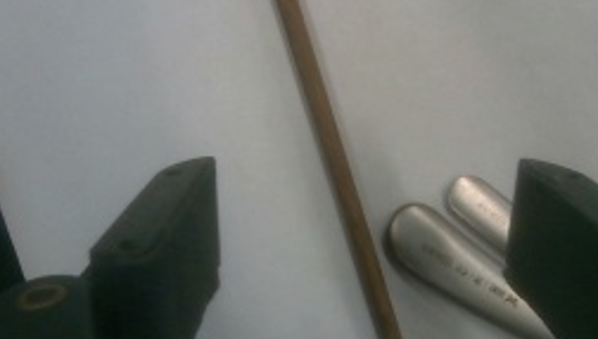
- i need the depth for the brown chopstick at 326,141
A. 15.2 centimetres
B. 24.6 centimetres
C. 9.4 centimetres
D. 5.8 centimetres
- A
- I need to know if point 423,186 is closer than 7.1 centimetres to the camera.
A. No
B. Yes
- A
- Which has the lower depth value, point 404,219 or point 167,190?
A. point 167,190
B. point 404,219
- A
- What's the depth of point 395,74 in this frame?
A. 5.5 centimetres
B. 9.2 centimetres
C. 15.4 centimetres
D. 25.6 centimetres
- C
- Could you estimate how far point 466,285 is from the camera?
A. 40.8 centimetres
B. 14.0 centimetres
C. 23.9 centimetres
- B
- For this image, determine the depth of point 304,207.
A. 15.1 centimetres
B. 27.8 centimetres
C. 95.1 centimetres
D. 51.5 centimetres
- A
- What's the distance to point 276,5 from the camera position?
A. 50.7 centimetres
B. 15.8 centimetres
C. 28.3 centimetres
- B
